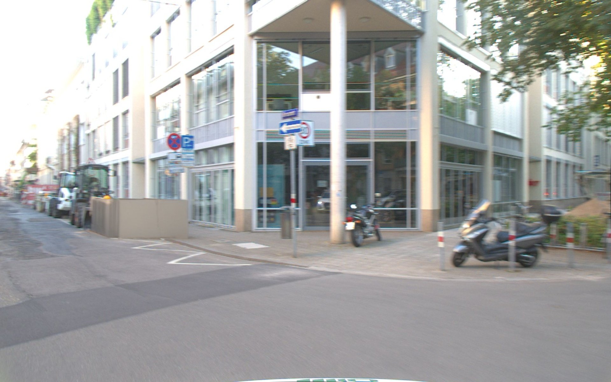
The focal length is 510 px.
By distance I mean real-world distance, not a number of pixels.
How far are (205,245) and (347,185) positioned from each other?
18.1 ft

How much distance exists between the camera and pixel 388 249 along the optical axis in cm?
1357

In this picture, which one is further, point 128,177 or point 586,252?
point 128,177

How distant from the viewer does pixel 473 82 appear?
23066mm

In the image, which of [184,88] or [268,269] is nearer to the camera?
[268,269]

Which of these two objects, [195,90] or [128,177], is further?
[128,177]

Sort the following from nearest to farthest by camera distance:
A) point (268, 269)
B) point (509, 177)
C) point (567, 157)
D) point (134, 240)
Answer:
point (268, 269)
point (134, 240)
point (509, 177)
point (567, 157)

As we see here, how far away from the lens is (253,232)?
18.0 meters

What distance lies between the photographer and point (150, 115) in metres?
28.7

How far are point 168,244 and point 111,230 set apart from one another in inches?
81.5

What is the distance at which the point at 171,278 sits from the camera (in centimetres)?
934

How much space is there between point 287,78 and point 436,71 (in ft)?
25.7

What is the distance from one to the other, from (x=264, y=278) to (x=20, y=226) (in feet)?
60.5

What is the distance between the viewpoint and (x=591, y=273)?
34.0ft

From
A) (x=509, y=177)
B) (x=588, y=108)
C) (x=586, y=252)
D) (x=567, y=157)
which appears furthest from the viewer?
(x=567, y=157)

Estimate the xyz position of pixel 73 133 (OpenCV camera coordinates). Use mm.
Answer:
(-26733, -5851, 58107)

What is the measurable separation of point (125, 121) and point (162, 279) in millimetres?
28260

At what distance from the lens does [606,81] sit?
2085cm

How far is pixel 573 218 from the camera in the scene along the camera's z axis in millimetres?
14738

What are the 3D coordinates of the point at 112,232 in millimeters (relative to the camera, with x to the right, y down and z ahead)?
(-6227, 1343, 16191)

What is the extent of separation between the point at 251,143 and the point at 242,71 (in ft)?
7.97

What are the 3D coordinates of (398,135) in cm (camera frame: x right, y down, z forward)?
(306, -172, 1784)

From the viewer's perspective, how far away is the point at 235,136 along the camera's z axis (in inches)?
728
